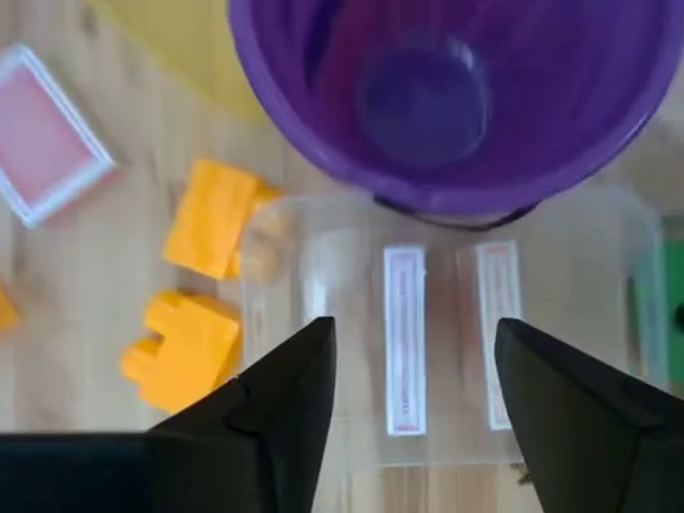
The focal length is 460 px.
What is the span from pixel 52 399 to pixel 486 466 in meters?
0.282

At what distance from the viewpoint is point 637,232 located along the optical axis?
28.4 cm

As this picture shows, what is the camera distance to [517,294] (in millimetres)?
220

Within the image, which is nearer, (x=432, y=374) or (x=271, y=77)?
(x=271, y=77)

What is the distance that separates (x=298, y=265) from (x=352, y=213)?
0.159 ft

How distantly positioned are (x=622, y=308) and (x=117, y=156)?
1.118ft

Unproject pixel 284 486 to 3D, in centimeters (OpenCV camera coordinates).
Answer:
(-0.8, 3.3, 6.6)

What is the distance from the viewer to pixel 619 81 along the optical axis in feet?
0.572

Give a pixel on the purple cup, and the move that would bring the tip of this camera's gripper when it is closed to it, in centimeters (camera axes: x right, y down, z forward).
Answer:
[455, 99], offset (5.3, -12.0, 17.9)

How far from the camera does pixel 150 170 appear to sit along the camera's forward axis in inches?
12.13

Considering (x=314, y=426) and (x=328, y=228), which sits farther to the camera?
(x=328, y=228)

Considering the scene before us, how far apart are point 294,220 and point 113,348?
0.142 m

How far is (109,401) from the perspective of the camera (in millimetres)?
306

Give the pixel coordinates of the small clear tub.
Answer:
[441, 355]

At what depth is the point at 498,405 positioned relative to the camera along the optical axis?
21.9cm

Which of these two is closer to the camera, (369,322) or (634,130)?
(634,130)

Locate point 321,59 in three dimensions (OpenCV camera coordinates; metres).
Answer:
(-0.010, -0.104, 0.246)

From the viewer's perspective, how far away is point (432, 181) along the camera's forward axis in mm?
168

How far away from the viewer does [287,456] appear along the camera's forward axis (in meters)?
0.067
